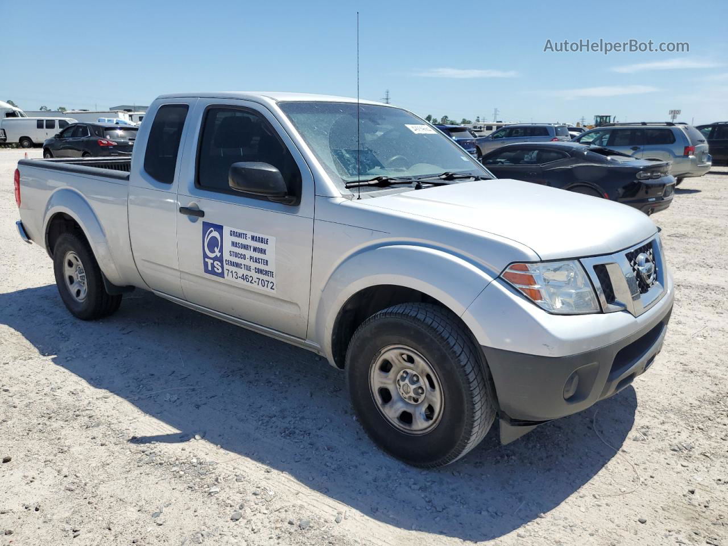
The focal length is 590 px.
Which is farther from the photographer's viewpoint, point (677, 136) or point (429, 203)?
point (677, 136)

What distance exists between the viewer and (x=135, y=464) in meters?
3.16

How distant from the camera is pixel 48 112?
50.1 metres

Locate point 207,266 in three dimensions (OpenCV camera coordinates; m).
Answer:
(-1.05, -0.04, 3.96)

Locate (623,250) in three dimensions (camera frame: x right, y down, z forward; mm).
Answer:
(1339, -116, 3031)

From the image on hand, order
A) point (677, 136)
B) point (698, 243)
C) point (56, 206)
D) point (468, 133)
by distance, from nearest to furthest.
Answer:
point (56, 206), point (698, 243), point (677, 136), point (468, 133)

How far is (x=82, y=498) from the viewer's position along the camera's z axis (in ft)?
9.46

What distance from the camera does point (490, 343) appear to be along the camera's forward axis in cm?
271

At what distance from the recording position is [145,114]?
4609mm

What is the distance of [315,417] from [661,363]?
2.68m

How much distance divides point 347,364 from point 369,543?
3.28ft

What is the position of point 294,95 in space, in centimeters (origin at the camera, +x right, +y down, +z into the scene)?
(-47, -121, 401)

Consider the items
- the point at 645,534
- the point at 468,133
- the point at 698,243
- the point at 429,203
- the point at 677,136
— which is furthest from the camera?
the point at 468,133

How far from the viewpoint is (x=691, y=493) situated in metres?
2.95

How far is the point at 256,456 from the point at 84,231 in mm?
2763

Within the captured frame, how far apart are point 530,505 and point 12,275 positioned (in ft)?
21.1

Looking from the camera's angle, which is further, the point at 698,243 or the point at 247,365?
the point at 698,243

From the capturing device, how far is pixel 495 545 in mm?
2598

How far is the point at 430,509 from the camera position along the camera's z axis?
9.30 ft

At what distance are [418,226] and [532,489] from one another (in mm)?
1468

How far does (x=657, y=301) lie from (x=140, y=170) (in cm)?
361

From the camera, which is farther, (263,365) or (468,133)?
(468,133)

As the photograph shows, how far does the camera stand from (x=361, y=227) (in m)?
3.17
